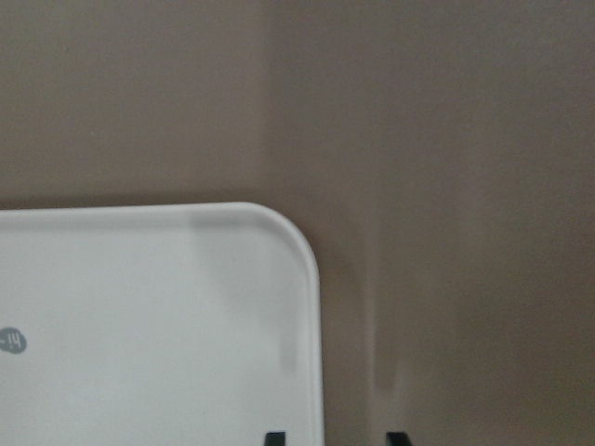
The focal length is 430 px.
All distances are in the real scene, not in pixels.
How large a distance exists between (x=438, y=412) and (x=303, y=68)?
0.522 feet

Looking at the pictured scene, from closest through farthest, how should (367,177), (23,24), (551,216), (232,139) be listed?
(551,216)
(367,177)
(232,139)
(23,24)

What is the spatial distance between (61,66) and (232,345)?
7.01 inches

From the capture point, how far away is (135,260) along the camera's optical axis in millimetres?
212

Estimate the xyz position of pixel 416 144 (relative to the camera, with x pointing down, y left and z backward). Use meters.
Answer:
(-0.032, -0.049, -0.176)

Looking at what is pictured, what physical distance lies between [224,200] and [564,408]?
0.548 ft

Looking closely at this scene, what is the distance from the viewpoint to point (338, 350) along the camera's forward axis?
19.0 cm

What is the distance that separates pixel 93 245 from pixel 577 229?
0.21 meters

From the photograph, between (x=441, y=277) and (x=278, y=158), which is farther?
(x=278, y=158)

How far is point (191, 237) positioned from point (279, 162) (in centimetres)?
5.6

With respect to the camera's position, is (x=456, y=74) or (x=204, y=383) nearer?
(x=456, y=74)

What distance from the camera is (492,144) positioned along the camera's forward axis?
0.17 metres

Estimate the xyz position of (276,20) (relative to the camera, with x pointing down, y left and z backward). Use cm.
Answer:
(-9.0, 1.0, -19.3)

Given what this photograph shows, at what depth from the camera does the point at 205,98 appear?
209mm

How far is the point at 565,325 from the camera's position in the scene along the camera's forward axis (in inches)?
6.40

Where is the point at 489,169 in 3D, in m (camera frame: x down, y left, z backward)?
(-0.020, -0.074, -0.168)

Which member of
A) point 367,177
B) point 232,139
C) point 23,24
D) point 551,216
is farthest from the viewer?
point 23,24

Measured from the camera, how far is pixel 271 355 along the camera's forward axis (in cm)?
19.9

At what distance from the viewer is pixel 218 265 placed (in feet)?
0.67

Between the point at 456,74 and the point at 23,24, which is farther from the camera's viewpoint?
the point at 23,24

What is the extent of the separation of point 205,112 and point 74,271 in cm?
10.4

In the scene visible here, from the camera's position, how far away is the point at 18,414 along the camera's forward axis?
0.22m

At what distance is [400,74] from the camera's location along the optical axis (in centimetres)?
17.6
